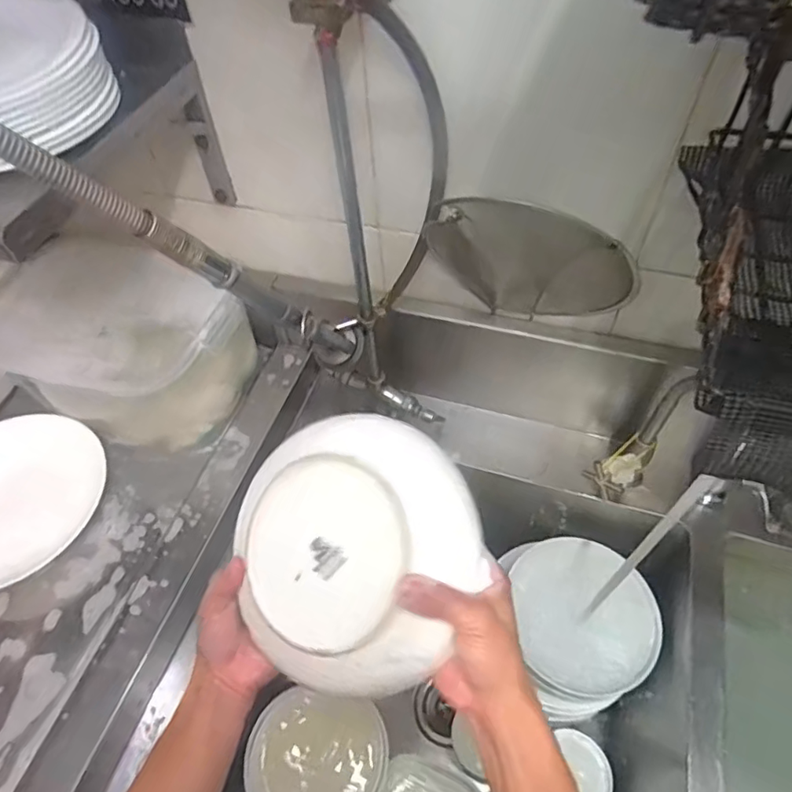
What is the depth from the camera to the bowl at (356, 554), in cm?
45.0
